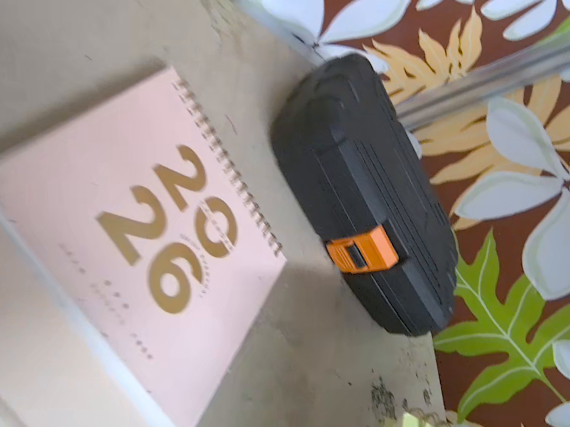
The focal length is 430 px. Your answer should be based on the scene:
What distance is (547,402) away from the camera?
50.7 cm

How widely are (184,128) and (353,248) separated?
175mm

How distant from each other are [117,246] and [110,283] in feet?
0.057

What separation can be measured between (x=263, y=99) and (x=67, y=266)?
220 millimetres

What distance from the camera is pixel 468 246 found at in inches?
23.34

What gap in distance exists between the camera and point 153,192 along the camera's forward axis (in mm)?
237

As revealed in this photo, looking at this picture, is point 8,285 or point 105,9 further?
point 105,9

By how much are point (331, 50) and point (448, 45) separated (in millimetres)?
148

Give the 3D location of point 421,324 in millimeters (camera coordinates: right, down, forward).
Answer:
(126, 96, 400)

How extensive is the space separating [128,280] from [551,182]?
20.88 inches

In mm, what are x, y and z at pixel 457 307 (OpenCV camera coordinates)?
(235, 119, 588)

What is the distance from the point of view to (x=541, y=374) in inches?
20.26

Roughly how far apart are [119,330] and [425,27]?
44.8 cm

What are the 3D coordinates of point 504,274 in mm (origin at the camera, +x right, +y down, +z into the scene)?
(285, 74, 558)

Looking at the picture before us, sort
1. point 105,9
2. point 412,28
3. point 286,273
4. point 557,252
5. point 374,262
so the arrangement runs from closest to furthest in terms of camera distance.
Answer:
point 105,9 → point 286,273 → point 374,262 → point 412,28 → point 557,252

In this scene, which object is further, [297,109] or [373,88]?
[373,88]

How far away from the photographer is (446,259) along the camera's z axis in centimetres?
43.8

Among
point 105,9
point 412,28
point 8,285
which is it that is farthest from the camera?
point 412,28

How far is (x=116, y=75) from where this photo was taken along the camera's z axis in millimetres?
252

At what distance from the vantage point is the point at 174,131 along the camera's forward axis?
0.259 meters

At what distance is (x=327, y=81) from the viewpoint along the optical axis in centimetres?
35.1

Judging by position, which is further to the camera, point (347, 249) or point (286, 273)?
point (347, 249)

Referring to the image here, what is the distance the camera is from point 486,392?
54.9 centimetres
